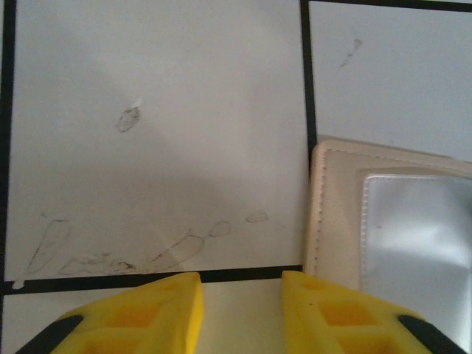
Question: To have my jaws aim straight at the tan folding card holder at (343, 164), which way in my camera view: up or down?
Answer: up

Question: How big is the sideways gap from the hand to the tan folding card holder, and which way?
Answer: 1.5 inches to the right

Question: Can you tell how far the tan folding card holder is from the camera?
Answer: 4.1 inches

